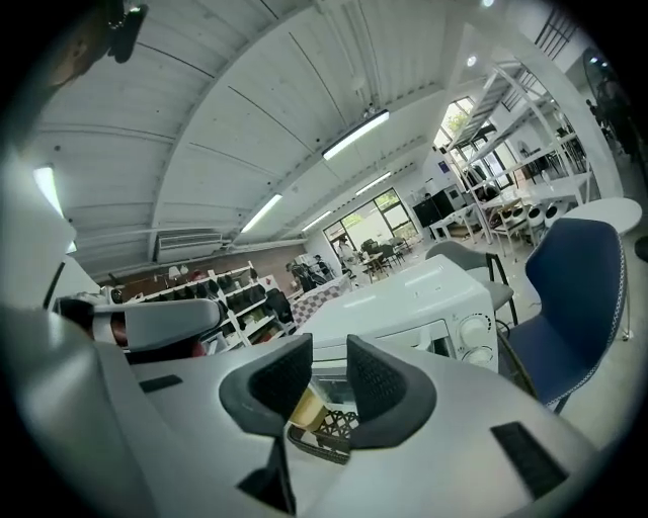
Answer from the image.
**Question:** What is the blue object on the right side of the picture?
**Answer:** A blue chair

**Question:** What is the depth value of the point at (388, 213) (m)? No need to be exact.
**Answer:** approximately 4.6 m

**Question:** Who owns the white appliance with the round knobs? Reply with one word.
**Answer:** Unknown

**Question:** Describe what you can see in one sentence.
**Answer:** A wide-angle view past dark gripper fingers shows a large bright room with a white appliance with round knobs, chairs, tables, shelves and long ceiling lights.

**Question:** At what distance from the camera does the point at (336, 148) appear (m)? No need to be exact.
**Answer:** approximately 2.0 m

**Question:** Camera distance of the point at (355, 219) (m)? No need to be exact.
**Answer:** approximately 4.8 m

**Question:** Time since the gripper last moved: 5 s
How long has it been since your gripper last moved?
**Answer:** 5 s

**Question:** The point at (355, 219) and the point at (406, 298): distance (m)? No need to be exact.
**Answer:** approximately 4.8 m

